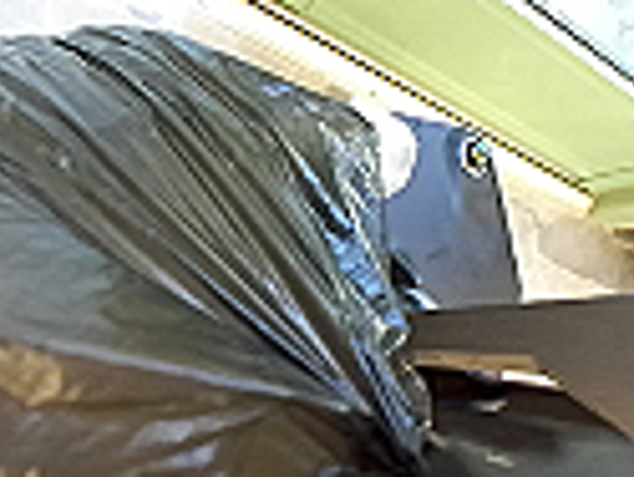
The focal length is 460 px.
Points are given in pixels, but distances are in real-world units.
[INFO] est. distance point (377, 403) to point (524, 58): 98.7 centimetres
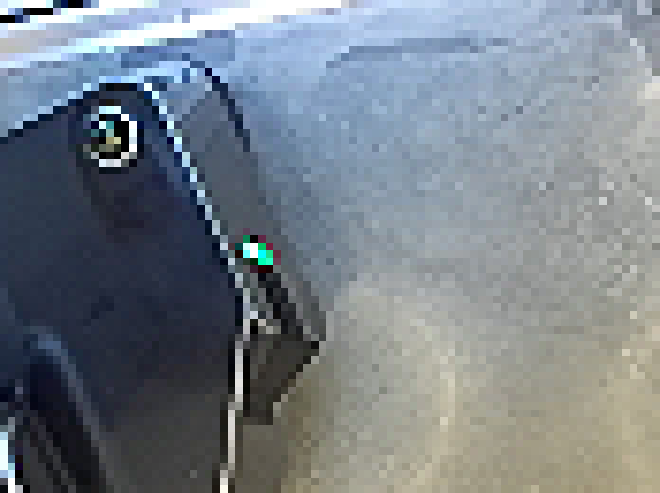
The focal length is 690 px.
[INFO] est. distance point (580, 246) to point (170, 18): 57.5 centimetres
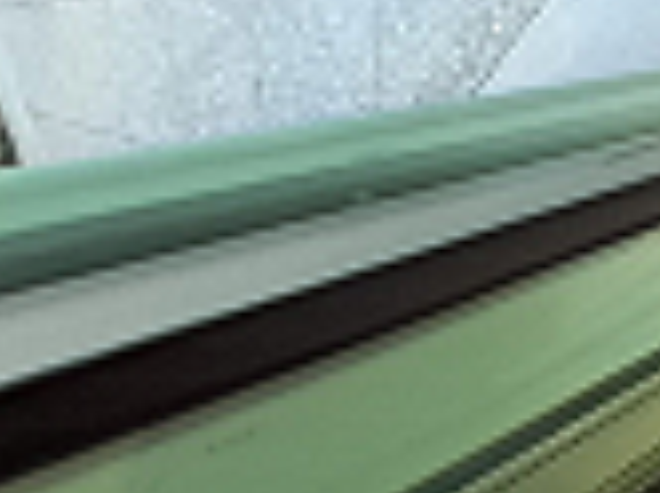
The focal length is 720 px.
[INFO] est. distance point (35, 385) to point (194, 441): 3.5 centimetres
